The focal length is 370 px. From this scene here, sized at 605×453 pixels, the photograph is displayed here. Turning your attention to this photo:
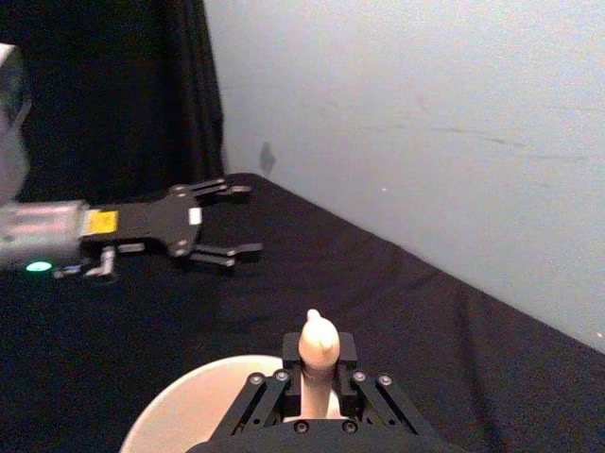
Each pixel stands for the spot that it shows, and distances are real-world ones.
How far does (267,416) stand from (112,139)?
0.91 m

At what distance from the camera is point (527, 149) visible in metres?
0.36

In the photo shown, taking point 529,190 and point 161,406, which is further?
point 529,190

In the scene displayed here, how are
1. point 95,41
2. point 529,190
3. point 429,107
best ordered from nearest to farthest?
point 529,190 → point 429,107 → point 95,41

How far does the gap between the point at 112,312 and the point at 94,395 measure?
0.381ft

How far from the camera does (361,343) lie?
0.37 metres

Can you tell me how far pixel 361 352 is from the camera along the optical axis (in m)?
0.36

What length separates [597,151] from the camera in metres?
0.31

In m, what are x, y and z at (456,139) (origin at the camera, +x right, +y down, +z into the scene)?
(0.175, -0.099, 0.418)

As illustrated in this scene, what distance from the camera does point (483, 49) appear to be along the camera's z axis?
36.5 centimetres

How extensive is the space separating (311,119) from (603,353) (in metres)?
0.49

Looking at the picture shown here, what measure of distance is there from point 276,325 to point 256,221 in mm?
266

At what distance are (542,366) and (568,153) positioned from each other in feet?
0.64

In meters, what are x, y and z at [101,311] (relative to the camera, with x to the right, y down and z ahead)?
(-0.225, 0.096, 0.418)

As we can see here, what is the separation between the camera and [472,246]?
440 mm

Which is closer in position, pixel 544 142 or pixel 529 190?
pixel 544 142

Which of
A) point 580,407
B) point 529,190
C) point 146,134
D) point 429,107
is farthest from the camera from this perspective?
point 146,134

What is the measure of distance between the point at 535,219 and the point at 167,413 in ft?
1.22

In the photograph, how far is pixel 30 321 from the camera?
402mm

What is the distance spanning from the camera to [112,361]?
1.152 ft

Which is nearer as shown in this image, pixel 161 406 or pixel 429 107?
pixel 161 406

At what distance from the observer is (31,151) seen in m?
0.79

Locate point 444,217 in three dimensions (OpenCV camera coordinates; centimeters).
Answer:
(17.9, -1.2, 46.1)
